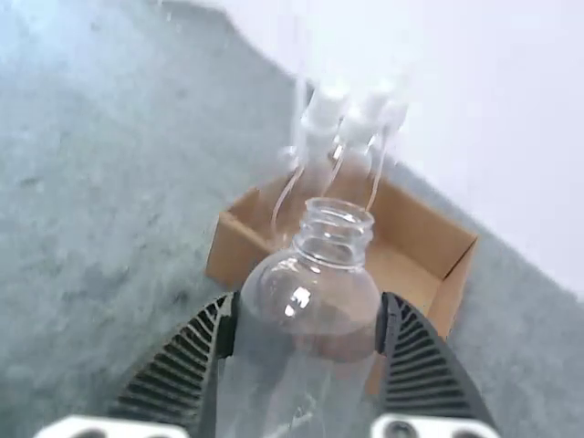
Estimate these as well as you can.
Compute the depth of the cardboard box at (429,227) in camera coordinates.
The depth of the cardboard box at (429,227) is 12.8 inches.
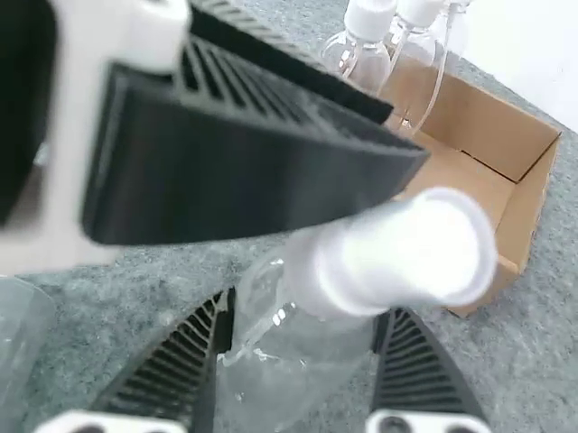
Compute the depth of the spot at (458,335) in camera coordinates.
The depth of the spot at (458,335) is 8.9 inches.
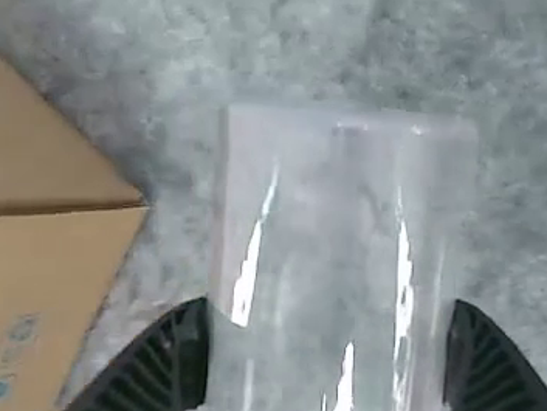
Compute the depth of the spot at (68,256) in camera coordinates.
The depth of the spot at (68,256) is 7.1 inches.
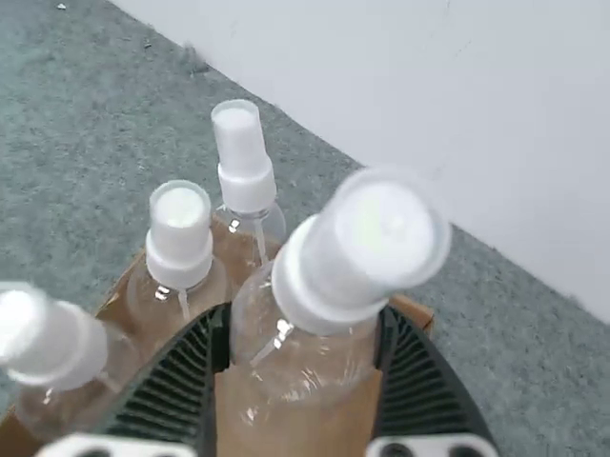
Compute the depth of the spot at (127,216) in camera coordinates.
The depth of the spot at (127,216) is 11.9 inches.
